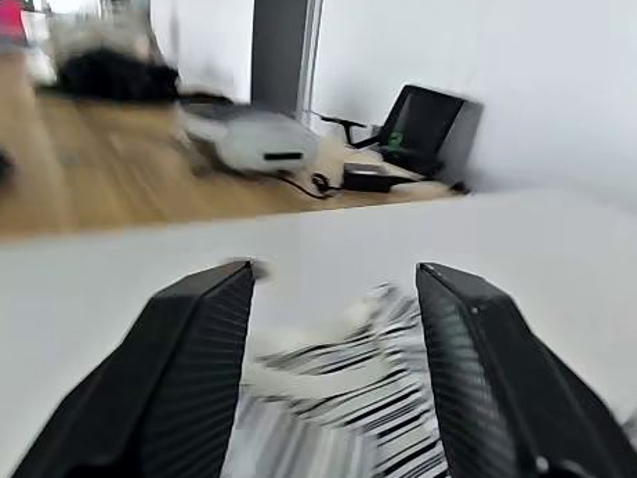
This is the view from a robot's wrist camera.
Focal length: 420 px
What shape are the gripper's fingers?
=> Long and tapered
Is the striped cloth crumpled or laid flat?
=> Crumpled
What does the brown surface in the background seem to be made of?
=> It looks like it is made of wood.
Depth check: which is nearer the camera, the spot at pixel (467, 328) or the spot at pixel (310, 405)?
=> spot at pixel (467, 328)
Check whether the distance from the camera to the striped cloth at (358, 453) is below 98 mm. True or false?
=> false
